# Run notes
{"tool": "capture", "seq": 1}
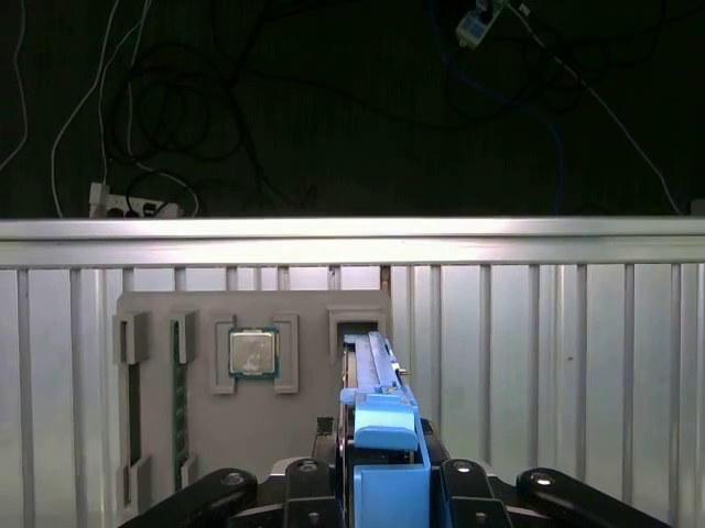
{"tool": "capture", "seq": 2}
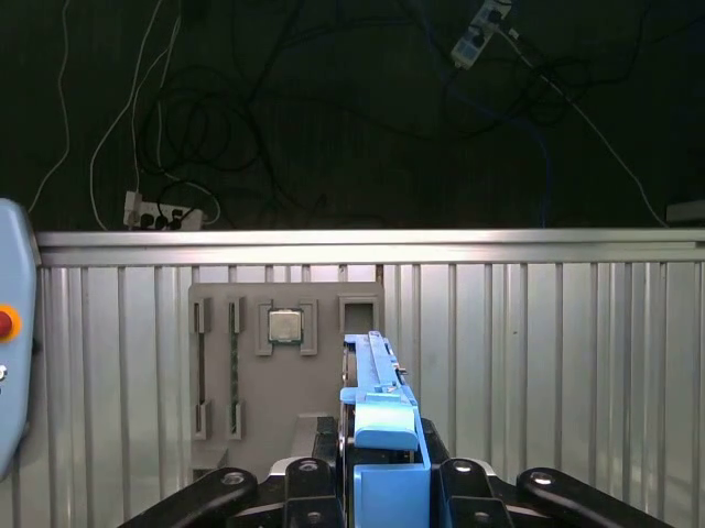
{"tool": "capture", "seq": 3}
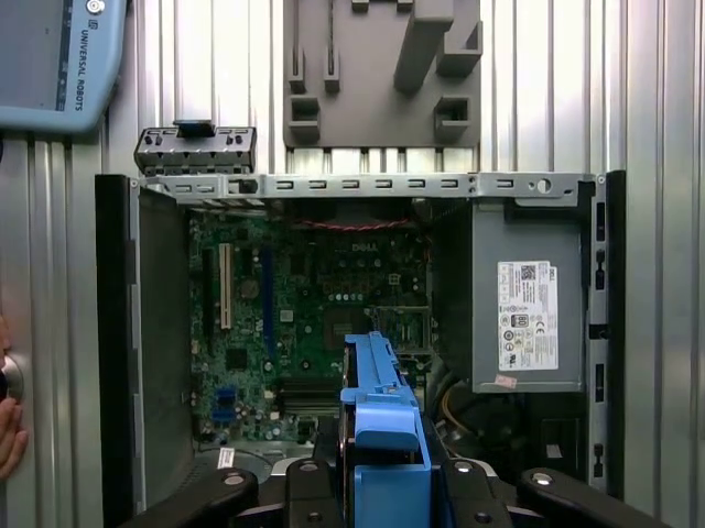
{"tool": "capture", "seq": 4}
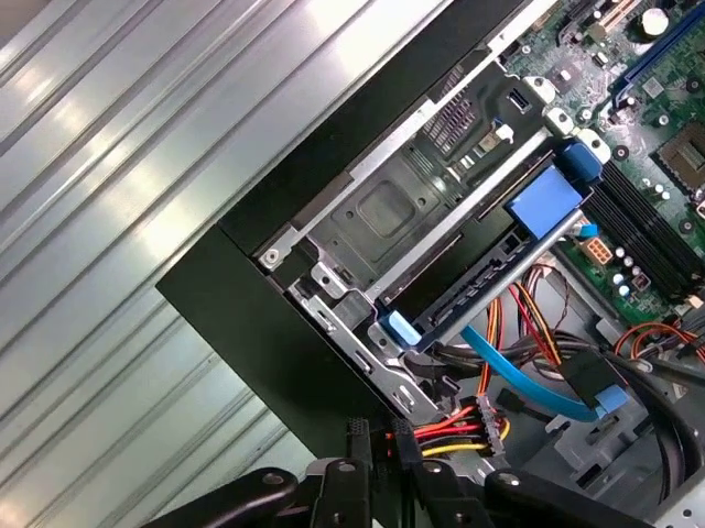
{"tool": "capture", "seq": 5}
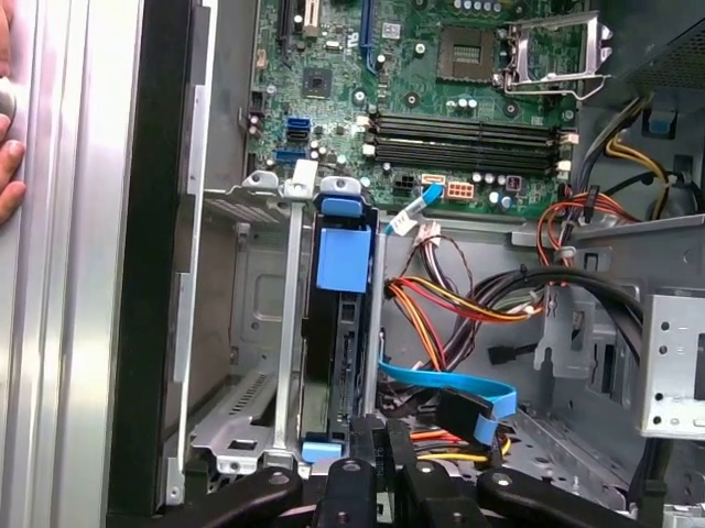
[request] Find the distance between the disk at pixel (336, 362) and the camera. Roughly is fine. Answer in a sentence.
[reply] The disk at pixel (336, 362) is at a depth of 8 inches.
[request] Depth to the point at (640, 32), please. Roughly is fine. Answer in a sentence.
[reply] The photo places the point at (640, 32) at a depth of 11 inches.
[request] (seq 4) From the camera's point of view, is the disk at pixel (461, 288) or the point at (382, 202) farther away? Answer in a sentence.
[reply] Comparing the disk at pixel (461, 288) and the point at (382, 202), the more distant object is the point at (382, 202).
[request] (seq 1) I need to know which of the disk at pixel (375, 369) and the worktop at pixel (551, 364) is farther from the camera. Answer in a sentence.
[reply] Given the disk at pixel (375, 369) and the worktop at pixel (551, 364), the farther one from the lens is the worktop.
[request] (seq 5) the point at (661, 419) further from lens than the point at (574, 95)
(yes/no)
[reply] no
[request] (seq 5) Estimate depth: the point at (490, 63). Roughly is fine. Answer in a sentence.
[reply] Seen from the camera, the point at (490, 63) lies at a depth of 13 inches.
